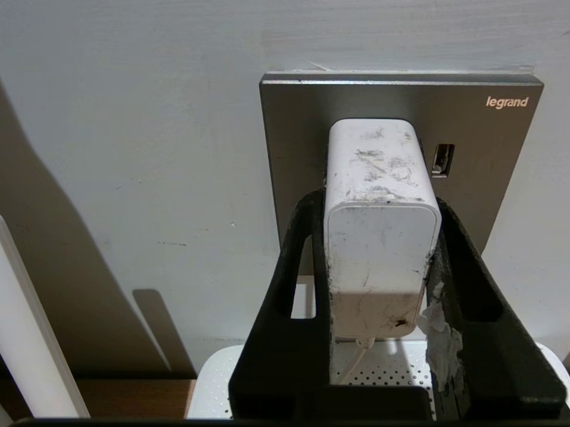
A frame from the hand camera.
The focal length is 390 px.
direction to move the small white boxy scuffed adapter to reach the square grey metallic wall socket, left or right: right
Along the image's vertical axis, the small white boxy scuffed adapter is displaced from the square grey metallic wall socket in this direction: down.
